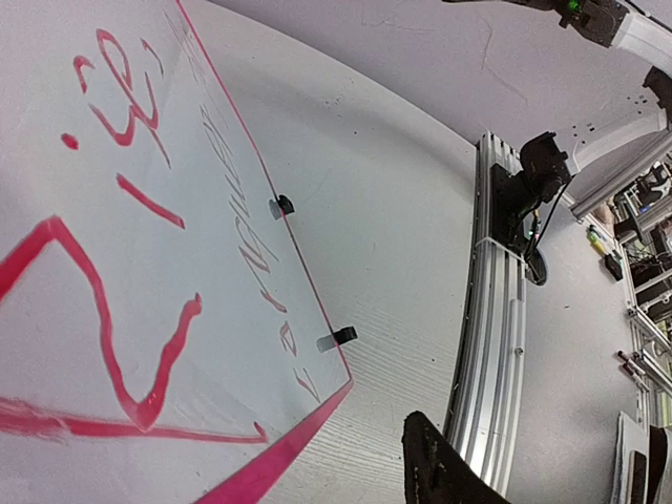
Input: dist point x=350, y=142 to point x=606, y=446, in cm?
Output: 67.7 centimeters
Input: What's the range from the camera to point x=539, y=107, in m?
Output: 0.598 meters
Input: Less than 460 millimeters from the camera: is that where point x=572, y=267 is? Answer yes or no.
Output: no
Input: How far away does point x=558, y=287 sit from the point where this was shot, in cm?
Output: 54.6 centimeters
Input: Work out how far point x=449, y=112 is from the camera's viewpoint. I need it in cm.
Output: 67.4 centimeters
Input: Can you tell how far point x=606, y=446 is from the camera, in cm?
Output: 41.4 centimeters
